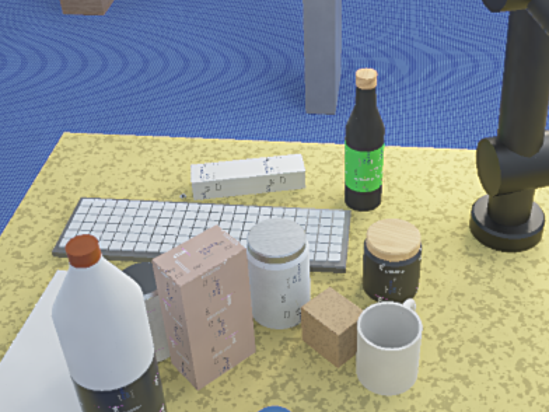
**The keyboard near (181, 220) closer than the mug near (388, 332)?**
no

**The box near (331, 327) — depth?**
The depth is 0.971 m.

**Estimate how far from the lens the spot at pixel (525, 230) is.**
1.132 m, roughly.

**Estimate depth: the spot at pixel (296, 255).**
It's 0.982 m away.

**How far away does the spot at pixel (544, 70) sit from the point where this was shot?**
I'd say 0.995 m.

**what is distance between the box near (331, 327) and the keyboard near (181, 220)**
The distance is about 0.347 m.

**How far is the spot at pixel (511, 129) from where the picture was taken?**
Its depth is about 1.048 m.

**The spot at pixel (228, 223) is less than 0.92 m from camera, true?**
no

